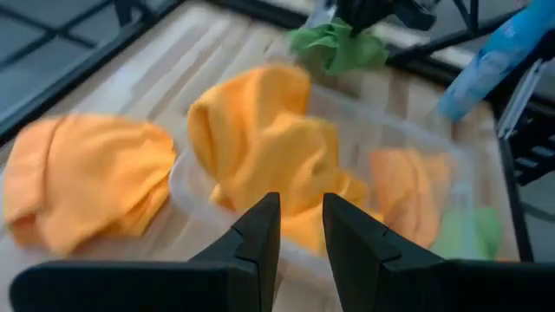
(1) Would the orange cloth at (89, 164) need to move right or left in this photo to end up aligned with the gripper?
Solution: right
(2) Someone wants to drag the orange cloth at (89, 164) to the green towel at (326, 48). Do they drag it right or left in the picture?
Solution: right
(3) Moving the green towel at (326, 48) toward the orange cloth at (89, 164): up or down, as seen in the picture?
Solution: down
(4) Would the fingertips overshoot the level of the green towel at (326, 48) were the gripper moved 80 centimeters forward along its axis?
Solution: yep
